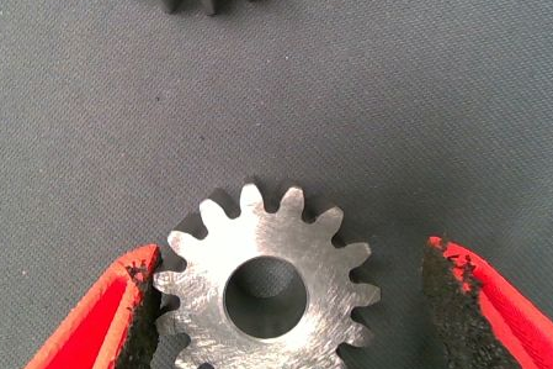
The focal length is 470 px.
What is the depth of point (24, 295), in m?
0.104
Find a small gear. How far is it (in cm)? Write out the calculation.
Position in the image: (264, 363)
Opposite edges: (173, 310), (362, 283)
Size in pixels = √((362 − 173)² + (310 − 283)²) = 191 px
Real size ≈ 3.4 cm
Depth = focal length × real size / size in pixels = 470 × 3.4 / 191 = 8.4 cm
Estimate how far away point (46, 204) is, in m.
0.104
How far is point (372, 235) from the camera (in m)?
0.103
